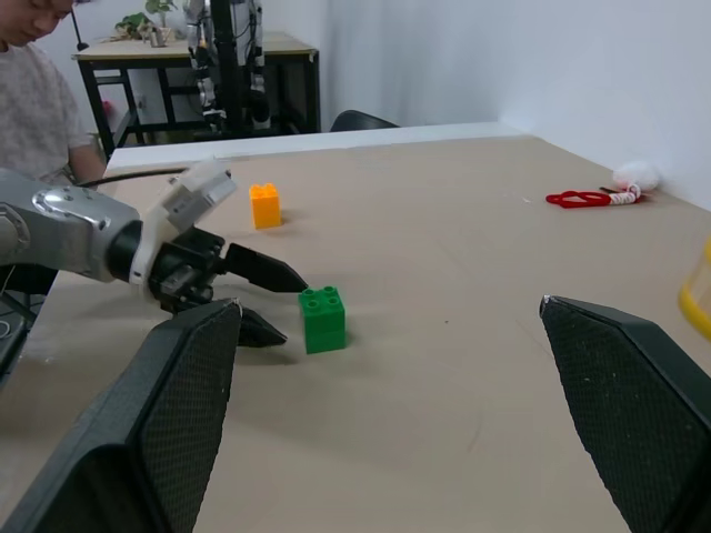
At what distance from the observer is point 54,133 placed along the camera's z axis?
1.058 meters

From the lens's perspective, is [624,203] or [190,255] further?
[624,203]

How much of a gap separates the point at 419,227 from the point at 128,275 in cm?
32.0

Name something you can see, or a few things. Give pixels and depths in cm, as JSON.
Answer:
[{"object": "seated person", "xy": [32, 67], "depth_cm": 99.3}]

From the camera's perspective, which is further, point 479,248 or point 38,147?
point 38,147

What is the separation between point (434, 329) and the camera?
0.356 meters

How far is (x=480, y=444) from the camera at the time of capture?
26.0 cm

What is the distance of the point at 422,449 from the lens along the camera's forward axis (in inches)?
10.16

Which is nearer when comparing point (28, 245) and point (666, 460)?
point (666, 460)

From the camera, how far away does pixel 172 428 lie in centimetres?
6.4

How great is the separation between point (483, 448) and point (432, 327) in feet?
0.384

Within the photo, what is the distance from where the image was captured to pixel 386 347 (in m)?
0.337

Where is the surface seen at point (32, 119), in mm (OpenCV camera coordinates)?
(-728, -338, 997)

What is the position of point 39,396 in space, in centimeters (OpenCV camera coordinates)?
(-21.0, 8.8, 29.4)

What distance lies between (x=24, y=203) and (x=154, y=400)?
1.021ft

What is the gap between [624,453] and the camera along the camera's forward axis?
0.238 ft

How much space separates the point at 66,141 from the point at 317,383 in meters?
1.126

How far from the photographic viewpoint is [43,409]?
0.939 ft
